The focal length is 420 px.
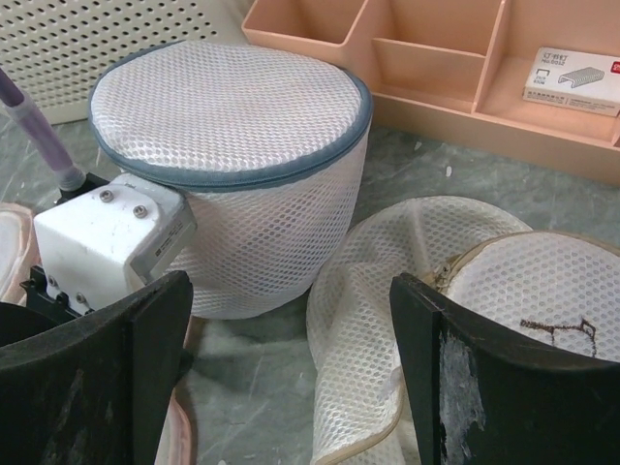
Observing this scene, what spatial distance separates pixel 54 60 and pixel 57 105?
0.250 feet

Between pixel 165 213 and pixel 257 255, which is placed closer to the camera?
pixel 165 213

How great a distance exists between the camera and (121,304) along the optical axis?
0.108m

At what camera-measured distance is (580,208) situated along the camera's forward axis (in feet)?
0.881

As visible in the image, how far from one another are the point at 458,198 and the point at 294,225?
0.121 meters

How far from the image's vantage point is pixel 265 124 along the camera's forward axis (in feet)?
0.742

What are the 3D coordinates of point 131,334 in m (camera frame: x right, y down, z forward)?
(-0.042, 0.024, 0.099)

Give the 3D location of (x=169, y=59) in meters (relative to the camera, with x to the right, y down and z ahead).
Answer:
(-0.090, -0.110, 0.266)

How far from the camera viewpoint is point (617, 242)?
0.256m

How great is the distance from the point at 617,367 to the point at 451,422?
5.4 centimetres

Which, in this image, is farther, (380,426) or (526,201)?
(526,201)

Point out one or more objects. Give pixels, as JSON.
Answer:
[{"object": "white mesh dome bag", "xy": [227, 116]}]

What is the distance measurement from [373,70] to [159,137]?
6.53 inches

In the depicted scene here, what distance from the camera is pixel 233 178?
0.657ft

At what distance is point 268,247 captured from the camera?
0.786 ft

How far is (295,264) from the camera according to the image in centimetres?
26.4

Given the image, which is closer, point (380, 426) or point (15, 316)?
point (15, 316)

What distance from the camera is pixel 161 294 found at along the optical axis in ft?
0.390
